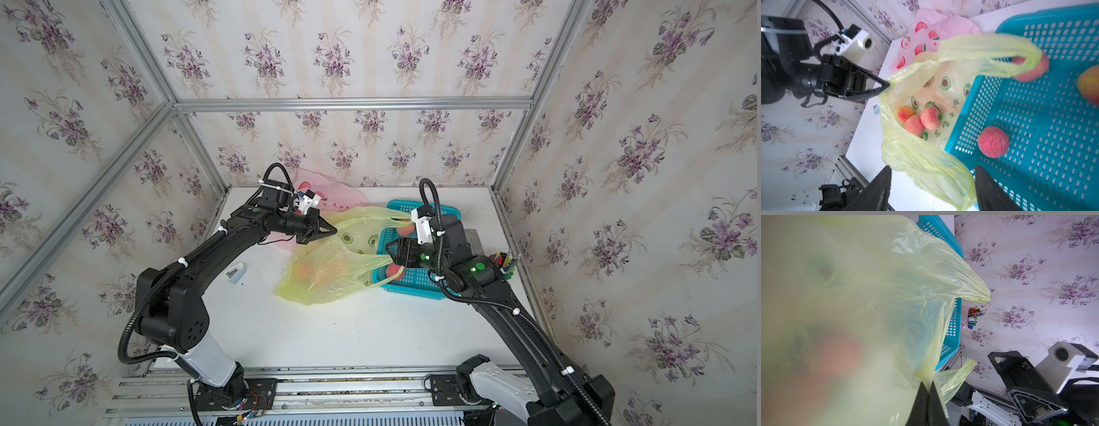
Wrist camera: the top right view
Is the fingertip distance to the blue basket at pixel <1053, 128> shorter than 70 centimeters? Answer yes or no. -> Yes
